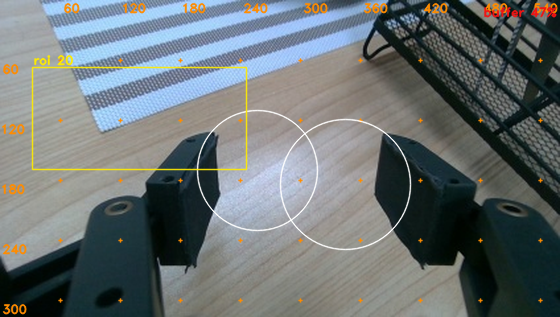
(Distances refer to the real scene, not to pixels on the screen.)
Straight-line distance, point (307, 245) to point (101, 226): 94 mm.
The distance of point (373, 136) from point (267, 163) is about 69 mm.
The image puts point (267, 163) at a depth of 153 mm.
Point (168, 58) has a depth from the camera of 174 mm.
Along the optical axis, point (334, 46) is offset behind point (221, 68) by 28 mm.
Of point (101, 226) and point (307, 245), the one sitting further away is point (307, 245).
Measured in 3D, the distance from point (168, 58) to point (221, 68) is 32 mm.
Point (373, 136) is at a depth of 174 mm.
